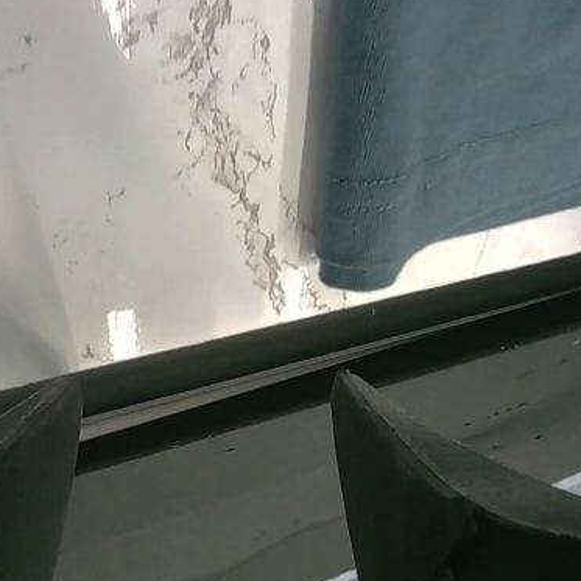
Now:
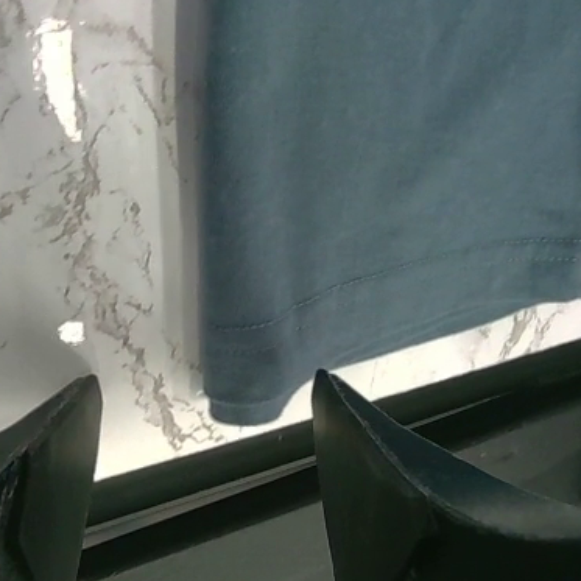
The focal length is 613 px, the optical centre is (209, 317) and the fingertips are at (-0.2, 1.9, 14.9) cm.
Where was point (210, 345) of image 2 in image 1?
[331, 202]
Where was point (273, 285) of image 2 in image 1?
[404, 137]
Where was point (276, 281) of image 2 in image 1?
[408, 132]
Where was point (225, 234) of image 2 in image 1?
[362, 73]
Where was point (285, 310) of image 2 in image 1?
[413, 166]
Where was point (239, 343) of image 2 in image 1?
[363, 200]
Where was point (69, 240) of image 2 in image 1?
[195, 77]
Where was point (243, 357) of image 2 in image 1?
[366, 215]
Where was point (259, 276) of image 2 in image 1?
[392, 125]
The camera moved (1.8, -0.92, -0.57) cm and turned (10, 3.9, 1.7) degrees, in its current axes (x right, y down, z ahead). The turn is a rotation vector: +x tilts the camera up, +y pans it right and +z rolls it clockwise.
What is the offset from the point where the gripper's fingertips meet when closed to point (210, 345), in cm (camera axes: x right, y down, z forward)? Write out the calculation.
Match in image 1: (331, 202)
Lens distortion: small
Without the rotation = (331, 202) rotated by (-10, -3.9, -1.7) degrees = (285, 308)
Shift in x = 285 - 210 = 75 px
Pixels from centre = 285 - 209 = 76 px
Depth = (focal length * move right - pixels from centre * move ahead) / shift = (613 * 1.8 - 76 * (-0.57)) / 75 = (1103.4 - (-43.32)) / 75 = 1146.72 / 75 = 15.3 cm
Right of the camera = (x - centre x) * depth / focal length = (210 - 209) * 15.3 / 613 = 0.0 cm
Down from the camera = (y - centre y) * depth / focal length = (345 - 317) * 15.3 / 613 = 0.7 cm
From the fingertips = (right, down, depth) - fingertips = (0.0, 0.7, 15.3) - (-0.2, 1.9, 14.9) = (0.2, -1.2, 0.4) cm
Would the fingertips close on that exact spot? maybe
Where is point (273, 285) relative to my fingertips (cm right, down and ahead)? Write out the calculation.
Match in image 1: (404, 137)
Lens distortion: small
Without the rotation = (404, 137) rotated by (-10, -3.9, -1.7) degrees = (349, 246)
Shift in x = 349 - 273 = 76 px
Pixels from centre = 349 - 209 = 140 px
Depth = (focal length * move right - pixels from centre * move ahead) / shift = (613 * 1.8 - 140 * (-0.57)) / 76 = (1103.4 - (-79.8)) / 76 = 1183.2 / 76 = 15.6 cm
Right of the camera = (x - centre x) * depth / focal length = (273 - 209) * 15.6 / 613 = 1.6 cm
Down from the camera = (y - centre y) * depth / focal length = (285 - 317) * 15.6 / 613 = -0.8 cm
From the fingertips = (right, down, depth) - fingertips = (1.6, -0.8, 15.6) - (-0.2, 1.9, 14.9) = (1.8, -2.7, 0.7) cm
Would the fingertips close on that exact spot? no
